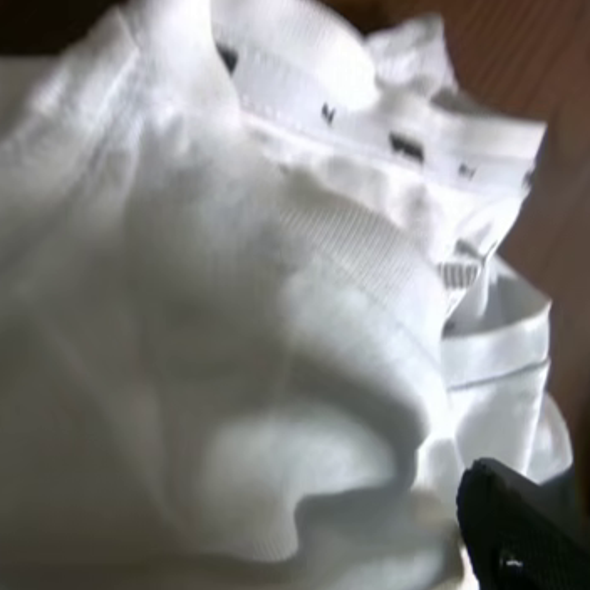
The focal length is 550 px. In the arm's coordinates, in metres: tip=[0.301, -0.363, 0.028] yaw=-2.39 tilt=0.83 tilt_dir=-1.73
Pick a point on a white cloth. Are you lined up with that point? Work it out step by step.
White cloth: pixel (103, 376)
Going straight down, the gripper lands at: (239, 482)
Error right in the image ≈ -0.020 m
Error up in the image ≈ 0.020 m
Image right, in the arm's axes = (cos(yaw), sin(yaw)) = (cos(-2.39), sin(-2.39)) = (-0.731, -0.683)
Image up, in the arm's axes = (-sin(yaw), cos(yaw)) = (0.683, -0.731)
Move = error right × image right + error up × image up = -0.020 × (-0.731, -0.683) + 0.020 × (0.683, -0.731) = (0.028, -0.001) m
Goal = tip + move = (0.301, -0.363) + (0.028, -0.001) = (0.329, -0.364) m
Length of the move = √(0.028² + (-0.001)²) = 0.028 m
Lined up (within 0.02 m)? 0.028 ≥ 0.02, so no
